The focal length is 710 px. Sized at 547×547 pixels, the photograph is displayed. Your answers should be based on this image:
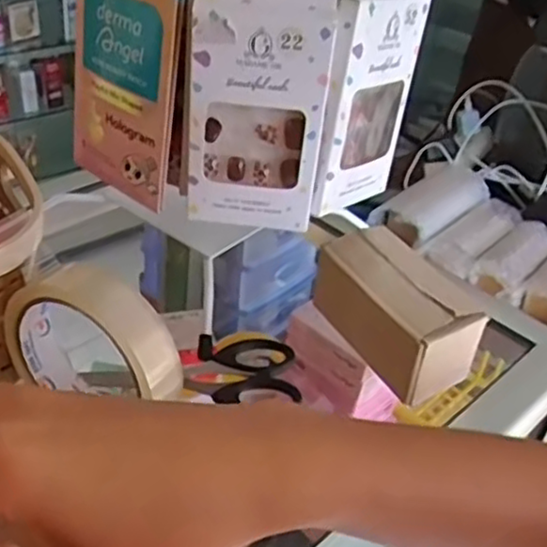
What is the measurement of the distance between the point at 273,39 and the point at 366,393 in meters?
0.28

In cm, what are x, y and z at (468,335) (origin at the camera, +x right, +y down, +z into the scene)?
(11.1, 3.5, 40.9)

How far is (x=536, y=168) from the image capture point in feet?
3.71

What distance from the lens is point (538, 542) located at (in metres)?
0.27

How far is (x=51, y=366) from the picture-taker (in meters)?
0.38

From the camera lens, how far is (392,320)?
0.40m

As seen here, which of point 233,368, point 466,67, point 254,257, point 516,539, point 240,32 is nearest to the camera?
point 516,539

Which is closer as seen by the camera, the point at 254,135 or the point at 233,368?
the point at 254,135

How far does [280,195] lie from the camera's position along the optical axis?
38.7cm

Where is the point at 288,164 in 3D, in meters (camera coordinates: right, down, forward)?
(0.008, -0.059, 0.383)

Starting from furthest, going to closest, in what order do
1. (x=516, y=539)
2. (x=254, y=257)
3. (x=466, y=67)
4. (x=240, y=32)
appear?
1. (x=466, y=67)
2. (x=254, y=257)
3. (x=240, y=32)
4. (x=516, y=539)

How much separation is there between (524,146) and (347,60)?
866 mm

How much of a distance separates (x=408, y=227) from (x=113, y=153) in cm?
47.0

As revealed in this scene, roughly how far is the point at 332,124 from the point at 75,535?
0.817 ft

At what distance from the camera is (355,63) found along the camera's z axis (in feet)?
1.20

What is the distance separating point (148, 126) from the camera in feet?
1.24

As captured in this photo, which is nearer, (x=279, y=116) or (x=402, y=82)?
(x=279, y=116)

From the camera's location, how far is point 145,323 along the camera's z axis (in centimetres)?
33.8

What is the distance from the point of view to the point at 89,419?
0.695ft

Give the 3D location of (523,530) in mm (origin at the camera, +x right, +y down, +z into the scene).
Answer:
(91, 93, 263)

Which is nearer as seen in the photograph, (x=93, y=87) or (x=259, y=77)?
(x=259, y=77)

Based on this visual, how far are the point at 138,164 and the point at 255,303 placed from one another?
37.4 centimetres

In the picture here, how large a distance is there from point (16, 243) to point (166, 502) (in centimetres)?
17.6
